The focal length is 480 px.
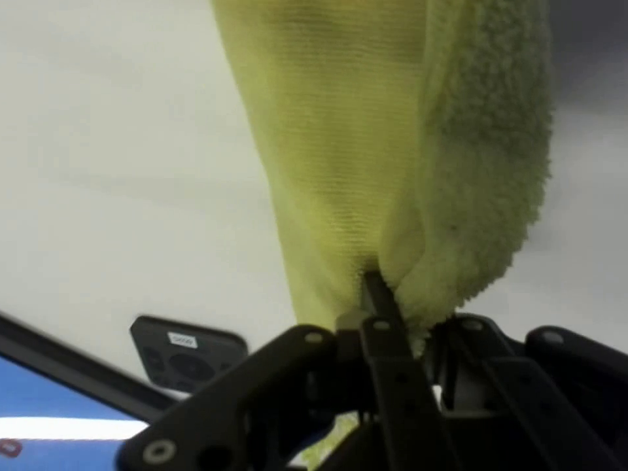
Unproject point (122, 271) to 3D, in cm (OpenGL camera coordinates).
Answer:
(-12.4, -2.3, -30.8)

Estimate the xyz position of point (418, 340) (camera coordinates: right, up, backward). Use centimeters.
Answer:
(3.1, -3.1, -14.1)

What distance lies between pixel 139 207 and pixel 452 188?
0.186 m

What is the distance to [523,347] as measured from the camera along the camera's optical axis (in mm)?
124

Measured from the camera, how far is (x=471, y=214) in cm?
13.5

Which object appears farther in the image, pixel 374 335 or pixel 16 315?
pixel 16 315

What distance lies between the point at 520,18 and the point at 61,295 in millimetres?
337

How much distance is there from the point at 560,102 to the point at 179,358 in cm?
29.2

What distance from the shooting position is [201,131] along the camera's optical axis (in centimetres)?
21.9

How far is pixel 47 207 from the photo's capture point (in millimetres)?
281

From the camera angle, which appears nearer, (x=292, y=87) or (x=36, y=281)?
(x=292, y=87)

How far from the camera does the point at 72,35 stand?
199mm

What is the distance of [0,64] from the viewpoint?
217 millimetres

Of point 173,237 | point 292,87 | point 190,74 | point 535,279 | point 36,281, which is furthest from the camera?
point 36,281

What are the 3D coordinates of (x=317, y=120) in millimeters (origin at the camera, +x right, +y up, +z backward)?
(1, 38, -158)

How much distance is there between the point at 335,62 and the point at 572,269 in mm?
158

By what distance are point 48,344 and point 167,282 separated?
6.06 inches

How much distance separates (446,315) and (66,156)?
211mm

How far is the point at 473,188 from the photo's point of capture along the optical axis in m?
0.135

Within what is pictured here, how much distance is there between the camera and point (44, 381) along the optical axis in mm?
392

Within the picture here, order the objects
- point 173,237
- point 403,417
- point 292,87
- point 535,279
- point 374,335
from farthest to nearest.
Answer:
point 173,237, point 535,279, point 292,87, point 374,335, point 403,417

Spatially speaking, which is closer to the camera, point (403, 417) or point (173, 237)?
point (403, 417)

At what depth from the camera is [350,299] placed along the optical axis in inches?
6.65
